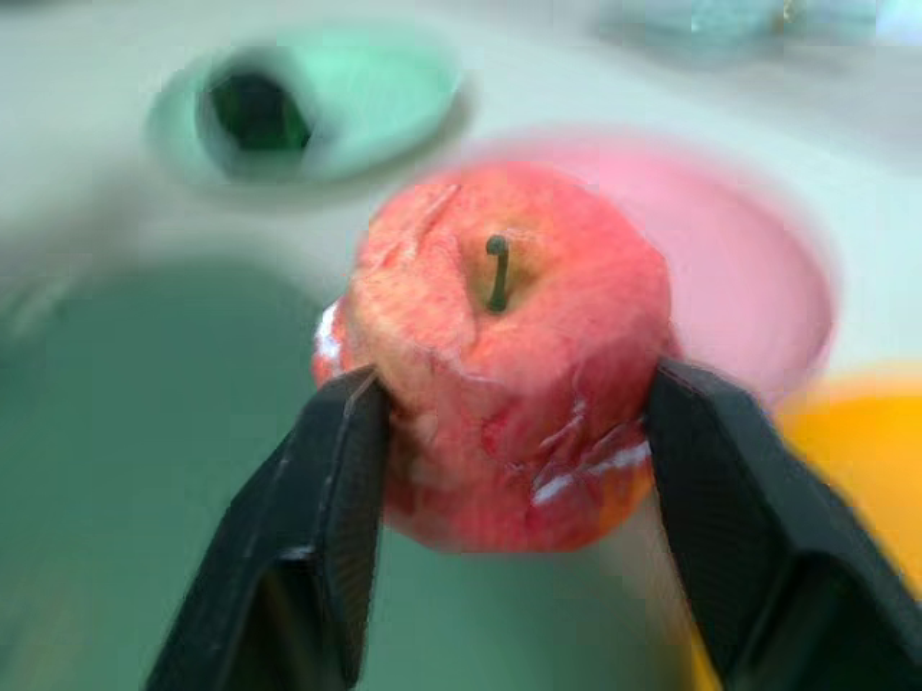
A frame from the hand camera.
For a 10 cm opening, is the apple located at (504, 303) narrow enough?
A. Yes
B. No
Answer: A
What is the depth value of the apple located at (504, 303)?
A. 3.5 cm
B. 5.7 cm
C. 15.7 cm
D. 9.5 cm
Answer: D
